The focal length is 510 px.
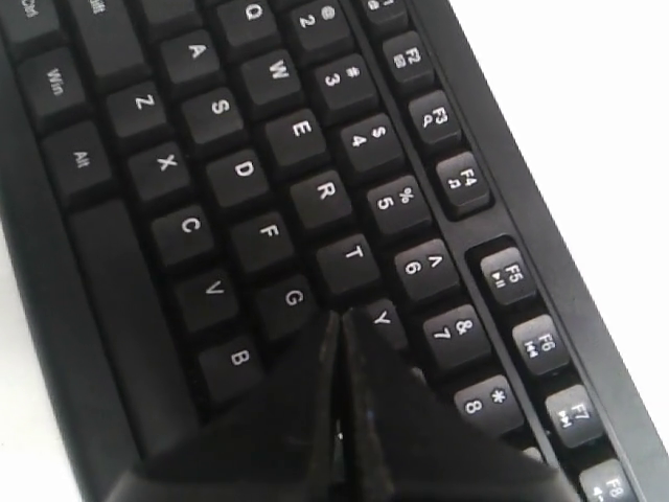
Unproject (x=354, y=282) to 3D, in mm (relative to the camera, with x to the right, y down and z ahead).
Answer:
(5, 13, 131)

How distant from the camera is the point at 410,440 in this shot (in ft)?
0.21

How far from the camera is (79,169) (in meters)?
0.14

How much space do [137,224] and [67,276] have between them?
0.074ft

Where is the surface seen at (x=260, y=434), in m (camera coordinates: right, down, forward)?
(-0.009, 0.025, 0.065)

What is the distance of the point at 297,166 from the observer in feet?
0.45

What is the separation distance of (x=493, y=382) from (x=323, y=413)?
0.226 feet

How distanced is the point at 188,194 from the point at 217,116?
0.87 inches

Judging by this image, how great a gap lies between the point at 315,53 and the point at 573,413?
0.11 meters

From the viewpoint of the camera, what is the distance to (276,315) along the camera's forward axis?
0.427ft

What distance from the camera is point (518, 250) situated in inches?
5.18

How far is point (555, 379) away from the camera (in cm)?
12.8

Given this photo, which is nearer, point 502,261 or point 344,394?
point 344,394

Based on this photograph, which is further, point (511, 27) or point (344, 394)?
point (511, 27)

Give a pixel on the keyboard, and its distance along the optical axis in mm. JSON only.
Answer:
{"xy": [241, 178], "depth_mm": 136}

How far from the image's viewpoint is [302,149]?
0.14 m

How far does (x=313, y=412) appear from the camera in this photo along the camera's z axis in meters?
0.07

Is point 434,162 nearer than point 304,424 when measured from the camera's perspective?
No
